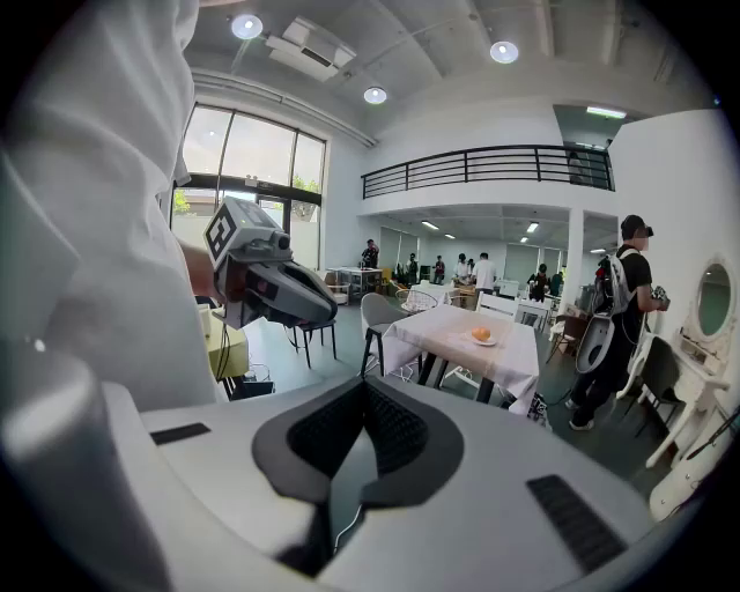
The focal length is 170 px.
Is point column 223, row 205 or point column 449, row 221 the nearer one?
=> Point column 223, row 205 is nearer.
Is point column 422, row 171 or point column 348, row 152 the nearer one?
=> Point column 422, row 171 is nearer.
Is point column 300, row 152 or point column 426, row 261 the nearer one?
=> Point column 300, row 152 is nearer.
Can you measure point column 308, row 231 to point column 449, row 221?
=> About 4.40 m apart.
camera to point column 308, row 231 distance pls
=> Looks like 4.68 m.
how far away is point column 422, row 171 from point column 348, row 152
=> roughly 2.49 m
